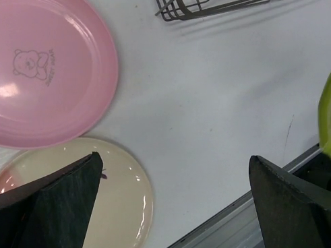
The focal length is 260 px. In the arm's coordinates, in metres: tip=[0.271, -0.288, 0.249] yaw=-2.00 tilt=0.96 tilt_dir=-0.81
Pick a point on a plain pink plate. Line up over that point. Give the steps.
Plain pink plate: at (37, 59)
Spot straight below the gripper: (100, 138)
Offset right in the picture ≈ -0.075 m
Offset up in the picture ≈ 0.097 m
Picture right, in the arm's axes = (cos(yaw), sin(yaw)) = (cos(-2.00), sin(-2.00)) = (-0.416, -0.909)
Picture up, in the arm's axes = (-sin(yaw), cos(yaw)) = (0.909, -0.416)
Move = offset right * picture right + offset up * picture up = -0.075 * (-0.416, -0.909) + 0.097 * (0.909, -0.416) = (0.119, 0.028) m
Target = tip + move = (0.271, -0.288) + (0.119, 0.028) = (0.390, -0.260) m
Length of the move = sqrt(0.119^2 + 0.028^2) = 0.122 m
Lined up before the move (within 0.02 m)? 0.122 >= 0.02, so no
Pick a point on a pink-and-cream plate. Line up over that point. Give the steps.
Pink-and-cream plate: at (121, 201)
Spot straight below the gripper: (100, 138)
Offset right in the picture ≈ 0.031 m
Offset up in the picture ≈ -0.088 m
Picture right, in the arm's axes = (cos(yaw), sin(yaw)) = (cos(-2.00), sin(-2.00)) = (-0.416, -0.909)
Picture up, in the arm's axes = (-sin(yaw), cos(yaw)) = (0.909, -0.416)
Move = offset right * picture right + offset up * picture up = 0.031 * (-0.416, -0.909) + (-0.088) * (0.909, -0.416) = (-0.093, 0.008) m
Target = tip + move = (0.271, -0.288) + (-0.093, 0.008) = (0.178, -0.280) m
Length of the move = sqrt((-0.093)^2 + 0.008^2) = 0.093 m
Lined up before the move (within 0.02 m)? 0.093 >= 0.02, so no
